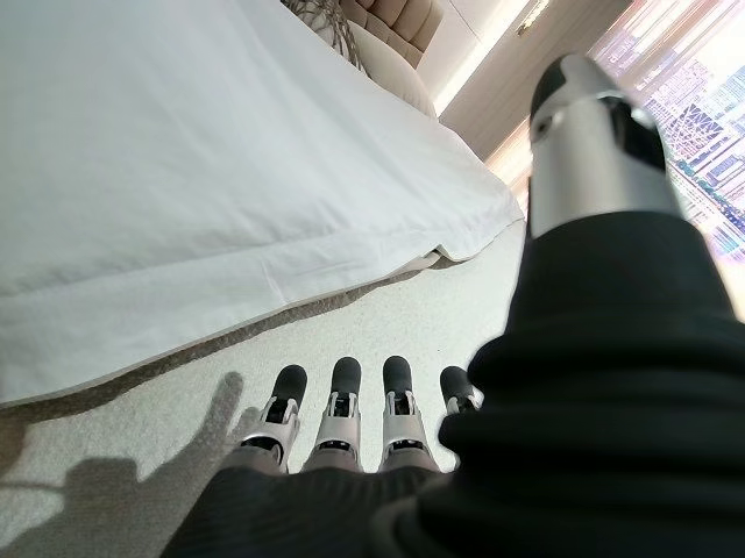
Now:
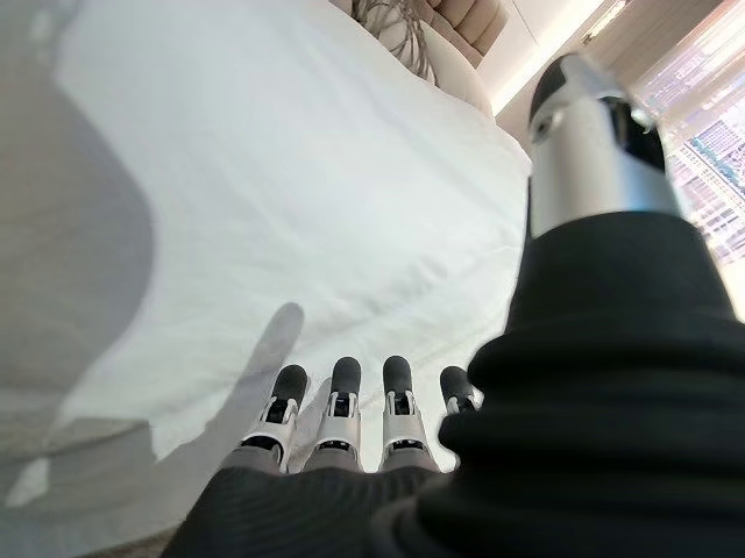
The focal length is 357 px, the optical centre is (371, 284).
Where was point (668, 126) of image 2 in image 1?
hidden
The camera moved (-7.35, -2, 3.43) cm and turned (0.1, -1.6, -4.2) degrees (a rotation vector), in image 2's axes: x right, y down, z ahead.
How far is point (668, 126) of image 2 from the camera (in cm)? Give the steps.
Same point in image 1: hidden, so can't triangulate
Estimated depth ~ 97.7 cm
